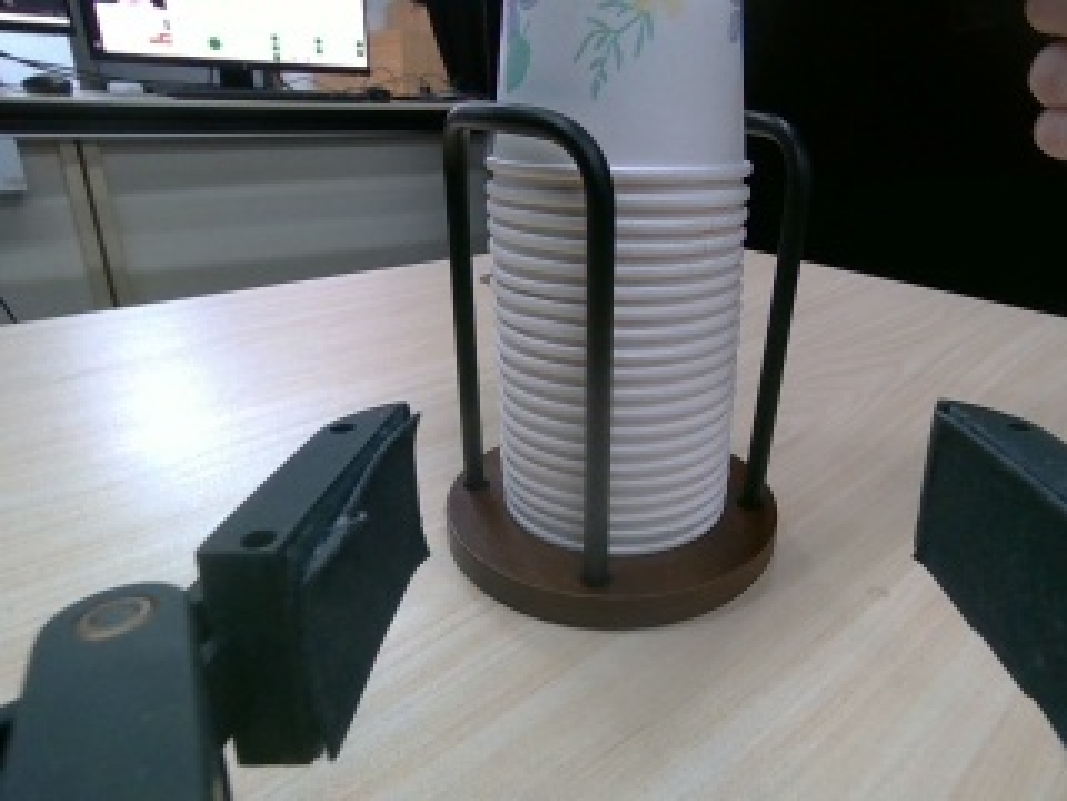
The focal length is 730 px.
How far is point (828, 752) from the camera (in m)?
0.163
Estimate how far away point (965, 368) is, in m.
0.401
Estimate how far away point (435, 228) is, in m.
1.893
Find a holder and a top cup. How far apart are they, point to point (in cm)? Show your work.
Holder: pixel (598, 592), depth ≈ 19.5 cm
Top cup: pixel (618, 61), depth ≈ 16.3 cm
Difference across the image ≈ 12.8 cm
Depth difference = 19.5 - 16.3 = 3.2 cm
Straight-line distance = √(difference across the image² + depth difference²) = √(12.8² + 3.2²) = 13.2 cm
